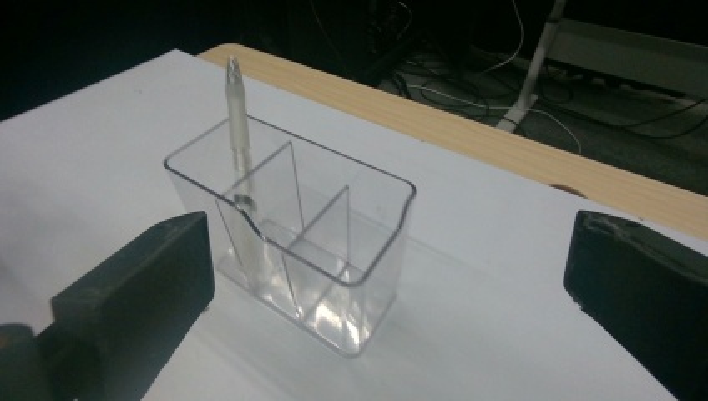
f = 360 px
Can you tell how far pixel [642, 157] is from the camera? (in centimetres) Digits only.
131.7
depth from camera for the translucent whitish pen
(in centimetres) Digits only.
23.1
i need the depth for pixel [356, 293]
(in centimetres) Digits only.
16.3
